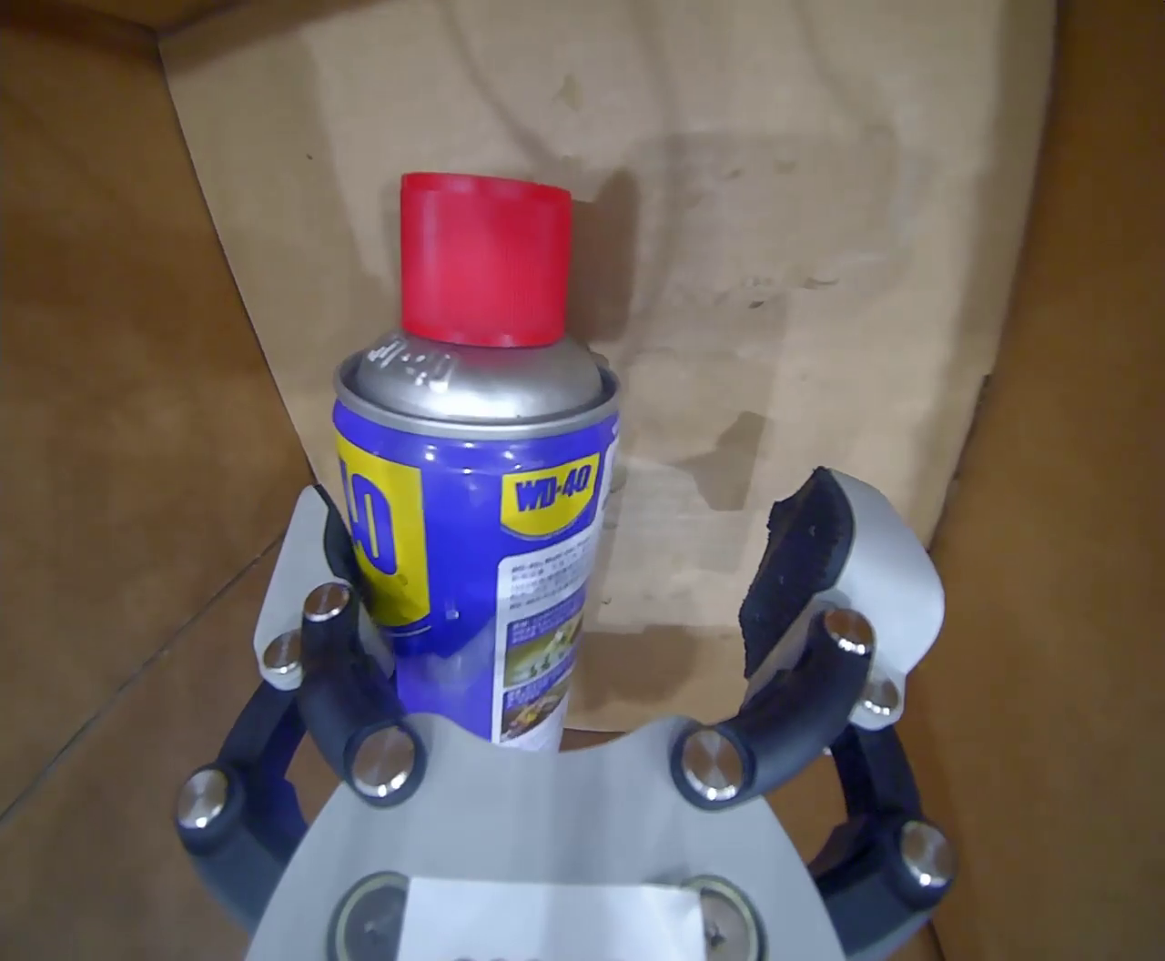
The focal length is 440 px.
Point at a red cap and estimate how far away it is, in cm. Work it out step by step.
Pixel: (486, 260)
Edge pixels: (481, 345), (487, 176)
Size in the image = √((487 - 481)² + (345 - 176)²) = 169 px
Real size ≈ 2.7 cm
Depth = focal length · real size / size in the image = 440 · 2.7 / 169 = 7.0 cm
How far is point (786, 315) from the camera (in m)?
0.112
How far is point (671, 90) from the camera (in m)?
0.092
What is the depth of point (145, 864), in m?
0.093
